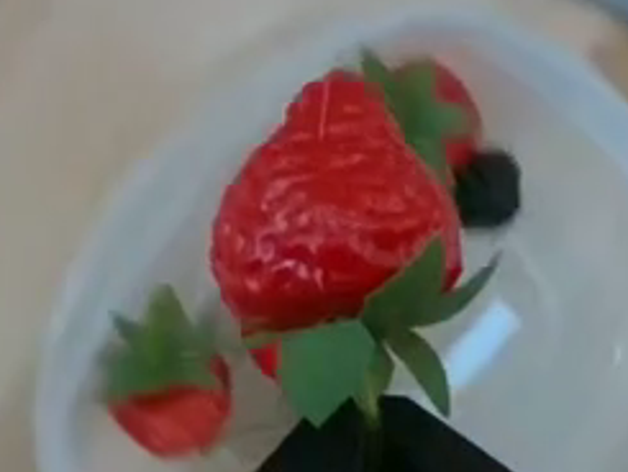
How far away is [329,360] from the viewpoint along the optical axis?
10.8 centimetres

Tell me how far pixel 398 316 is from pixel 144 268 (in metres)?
0.130

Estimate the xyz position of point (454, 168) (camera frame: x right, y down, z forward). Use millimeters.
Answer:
(36, -17, 217)

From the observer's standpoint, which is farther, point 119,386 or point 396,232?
point 119,386

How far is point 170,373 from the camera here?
21.9 cm

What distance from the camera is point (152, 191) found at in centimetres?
23.4

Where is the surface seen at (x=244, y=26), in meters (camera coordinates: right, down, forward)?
(-0.020, -0.059, 0.239)

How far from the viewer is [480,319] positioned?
0.268 m

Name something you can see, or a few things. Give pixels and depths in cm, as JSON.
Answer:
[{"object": "dark berry", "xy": [490, 193], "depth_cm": 22.3}]

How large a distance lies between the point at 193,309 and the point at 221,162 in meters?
0.042

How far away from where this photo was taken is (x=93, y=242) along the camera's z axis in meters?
0.227

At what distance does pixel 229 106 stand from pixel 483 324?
0.351ft

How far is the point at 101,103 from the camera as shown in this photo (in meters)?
0.239

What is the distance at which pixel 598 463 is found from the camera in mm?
258

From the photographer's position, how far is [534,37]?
246 millimetres

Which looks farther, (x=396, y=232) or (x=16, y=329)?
(x=16, y=329)

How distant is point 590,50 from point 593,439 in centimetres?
12.1
